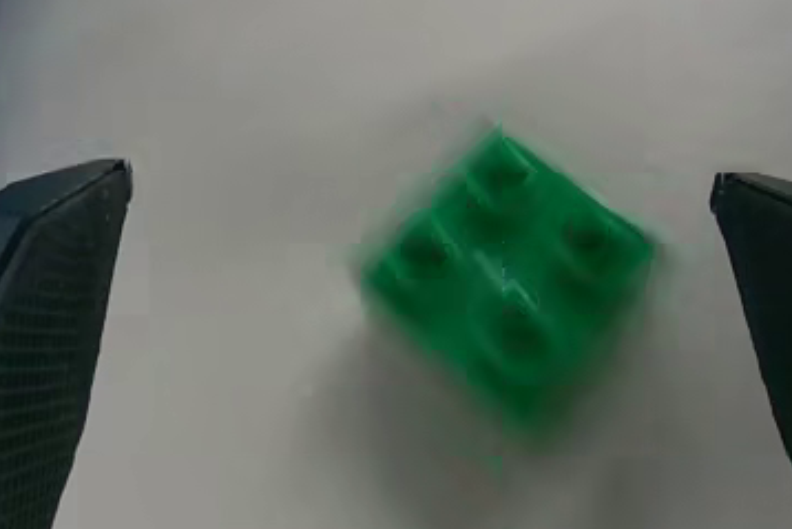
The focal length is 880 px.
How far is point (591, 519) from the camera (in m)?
0.113
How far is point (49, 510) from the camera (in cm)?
7.6
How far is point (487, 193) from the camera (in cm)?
12.7
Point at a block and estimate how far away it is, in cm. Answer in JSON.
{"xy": [505, 277], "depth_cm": 12.1}
